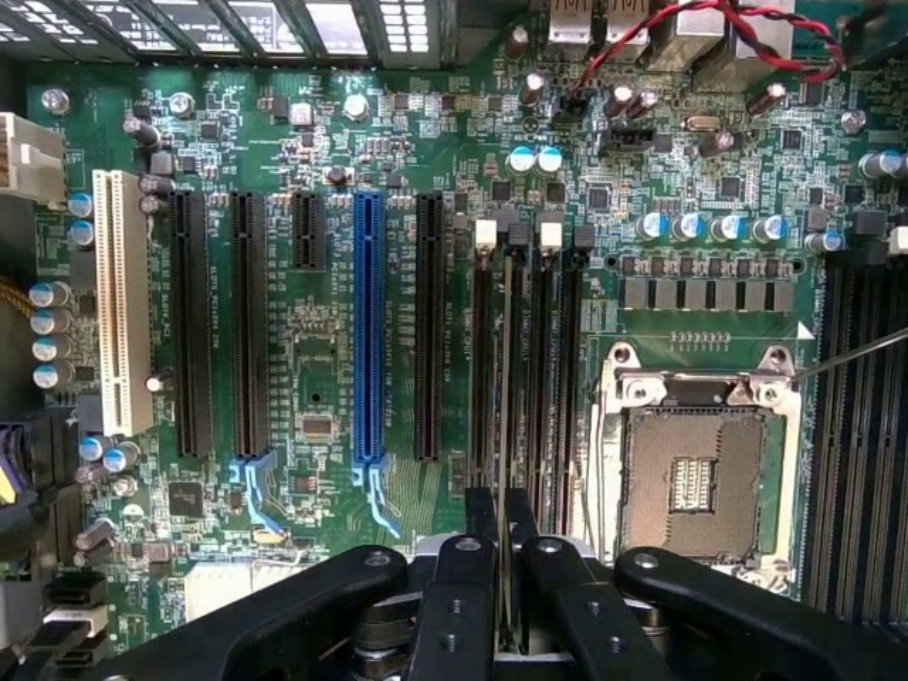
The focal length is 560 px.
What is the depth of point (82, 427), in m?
0.193
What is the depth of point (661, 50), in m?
0.174
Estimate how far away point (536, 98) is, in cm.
18.6
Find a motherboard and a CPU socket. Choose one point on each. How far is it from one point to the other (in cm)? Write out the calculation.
Motherboard: at (328, 355), depth ~ 19.8 cm
CPU socket: at (695, 468), depth ~ 20.2 cm
Offset across the image ~ 13.8 cm
Depth offset = 20.2 - 19.8 = 0.4 cm
Straight-line distance = sqrt(offset across the image**2 + depth offset**2) = sqrt(13.8**2 + 0.4**2) = 13.8 cm
